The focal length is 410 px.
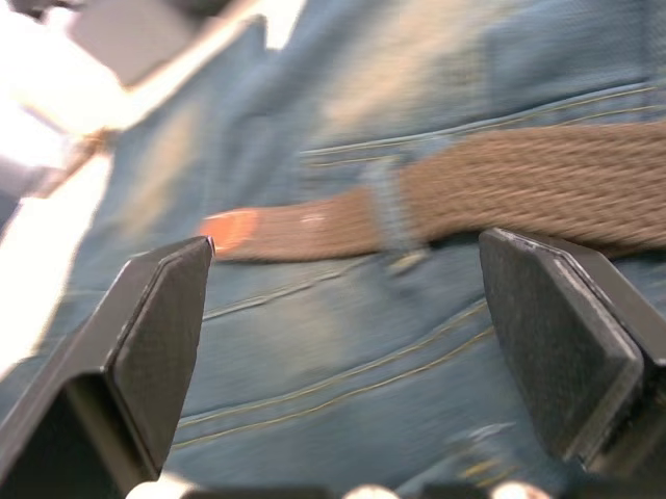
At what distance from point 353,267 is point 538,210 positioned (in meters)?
0.073

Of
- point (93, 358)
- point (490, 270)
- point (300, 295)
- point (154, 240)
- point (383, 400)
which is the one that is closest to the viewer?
point (93, 358)

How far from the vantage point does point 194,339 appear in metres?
0.087

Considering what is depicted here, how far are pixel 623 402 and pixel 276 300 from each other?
14.2cm

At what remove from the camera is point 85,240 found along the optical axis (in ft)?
1.295

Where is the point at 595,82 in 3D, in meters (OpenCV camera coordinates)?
(0.079, -0.049, 0.121)

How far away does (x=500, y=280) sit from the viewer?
0.090 metres

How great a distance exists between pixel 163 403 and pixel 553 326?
68mm

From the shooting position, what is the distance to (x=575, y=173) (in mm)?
105

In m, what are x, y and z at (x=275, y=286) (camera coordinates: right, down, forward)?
(-0.026, 0.019, 0.188)

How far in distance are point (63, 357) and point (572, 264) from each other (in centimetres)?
8.1

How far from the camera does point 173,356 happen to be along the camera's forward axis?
0.241 feet

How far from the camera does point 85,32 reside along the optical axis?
0.612 meters

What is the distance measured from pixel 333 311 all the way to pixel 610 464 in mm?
104

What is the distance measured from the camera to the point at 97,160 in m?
0.504

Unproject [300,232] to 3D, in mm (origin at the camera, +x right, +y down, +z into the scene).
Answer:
(-15, -7, 194)

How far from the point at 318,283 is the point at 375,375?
5.0 centimetres

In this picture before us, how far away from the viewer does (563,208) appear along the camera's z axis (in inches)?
4.07

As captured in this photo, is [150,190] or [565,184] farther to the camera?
[150,190]

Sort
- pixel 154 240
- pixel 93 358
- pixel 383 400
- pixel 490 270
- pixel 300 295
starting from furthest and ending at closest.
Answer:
pixel 154 240
pixel 300 295
pixel 383 400
pixel 490 270
pixel 93 358

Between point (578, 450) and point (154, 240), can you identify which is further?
point (154, 240)

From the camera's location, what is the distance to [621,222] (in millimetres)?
94

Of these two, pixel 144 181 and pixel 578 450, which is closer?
pixel 578 450
